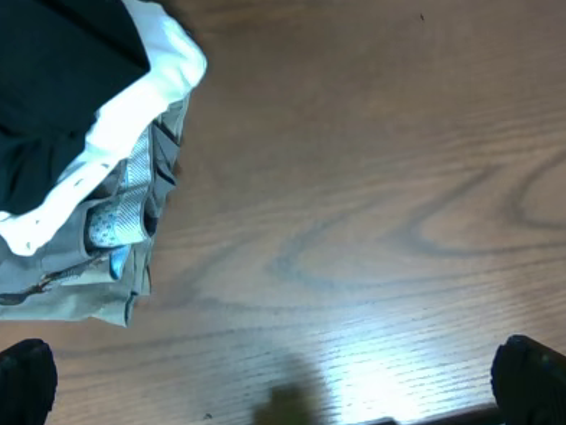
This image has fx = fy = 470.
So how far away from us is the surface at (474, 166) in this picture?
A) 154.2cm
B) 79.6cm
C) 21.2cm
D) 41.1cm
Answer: D)
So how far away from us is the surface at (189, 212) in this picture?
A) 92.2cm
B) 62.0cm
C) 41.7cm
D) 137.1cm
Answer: C)
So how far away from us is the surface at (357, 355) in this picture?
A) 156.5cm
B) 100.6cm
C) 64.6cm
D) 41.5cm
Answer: D)
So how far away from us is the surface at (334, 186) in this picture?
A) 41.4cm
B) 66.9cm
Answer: A)
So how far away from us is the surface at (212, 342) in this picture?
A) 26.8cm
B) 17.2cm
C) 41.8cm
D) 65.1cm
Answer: C)
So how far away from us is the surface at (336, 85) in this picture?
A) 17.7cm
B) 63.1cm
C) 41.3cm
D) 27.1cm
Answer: C)
